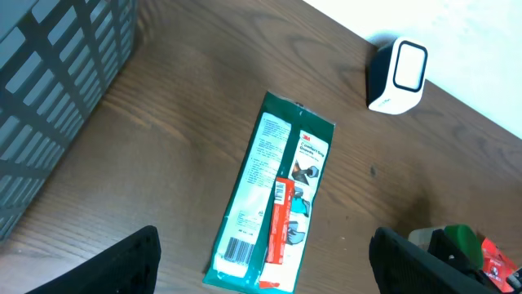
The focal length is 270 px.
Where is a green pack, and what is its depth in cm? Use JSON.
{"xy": [290, 139], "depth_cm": 43.2}
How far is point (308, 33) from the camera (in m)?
0.505
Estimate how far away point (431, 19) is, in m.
0.474
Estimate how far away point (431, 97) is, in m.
0.598
